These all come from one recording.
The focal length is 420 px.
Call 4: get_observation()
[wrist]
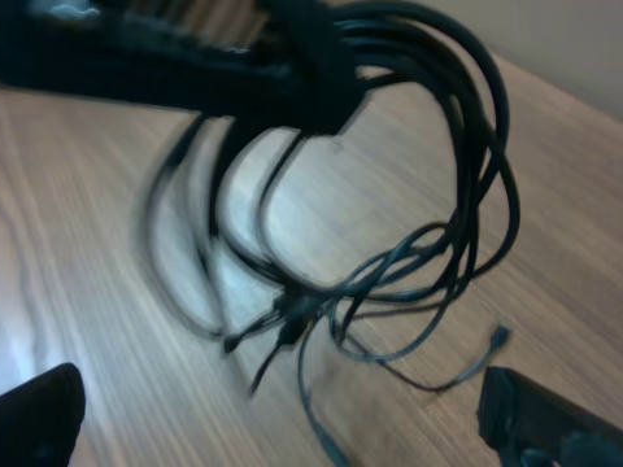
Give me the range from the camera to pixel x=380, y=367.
358 mm.

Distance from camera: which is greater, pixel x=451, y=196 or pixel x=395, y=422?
Pixel x=451, y=196.

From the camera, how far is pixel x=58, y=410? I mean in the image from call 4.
81 mm.

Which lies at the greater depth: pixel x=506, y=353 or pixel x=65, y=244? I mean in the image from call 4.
Pixel x=65, y=244.

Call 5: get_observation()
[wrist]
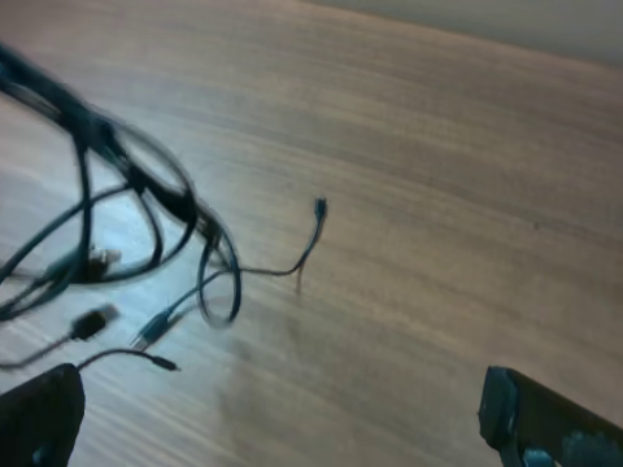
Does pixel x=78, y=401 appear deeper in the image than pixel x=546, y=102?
No.

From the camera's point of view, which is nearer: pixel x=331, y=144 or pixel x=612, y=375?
Pixel x=612, y=375.

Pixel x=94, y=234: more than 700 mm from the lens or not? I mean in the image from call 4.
No.

